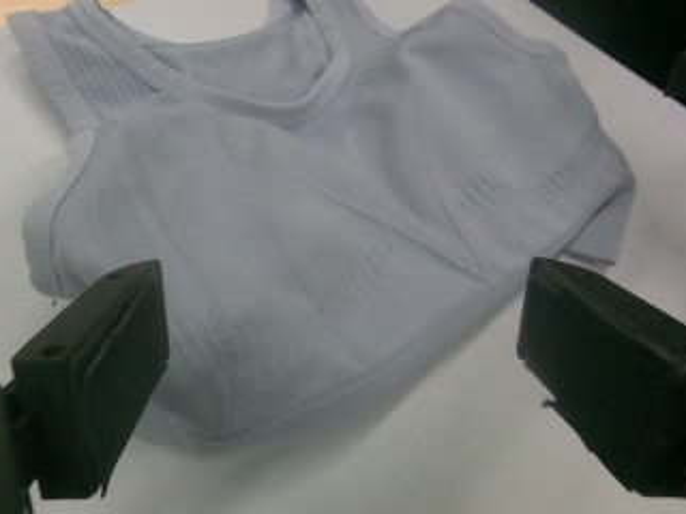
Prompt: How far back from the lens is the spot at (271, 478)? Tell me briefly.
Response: Estimated at 16.9 centimeters.

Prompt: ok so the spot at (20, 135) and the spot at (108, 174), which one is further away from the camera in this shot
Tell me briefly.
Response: Farther: the spot at (20, 135)

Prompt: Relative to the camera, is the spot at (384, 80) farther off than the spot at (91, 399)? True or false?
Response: True

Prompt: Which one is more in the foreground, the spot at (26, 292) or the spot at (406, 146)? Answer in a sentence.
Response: The nearer one is the spot at (26, 292).

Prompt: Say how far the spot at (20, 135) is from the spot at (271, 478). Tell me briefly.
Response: Best guess: 19.5 centimeters.

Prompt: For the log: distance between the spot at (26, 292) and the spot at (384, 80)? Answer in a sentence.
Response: My estimate is 20.7 centimeters.

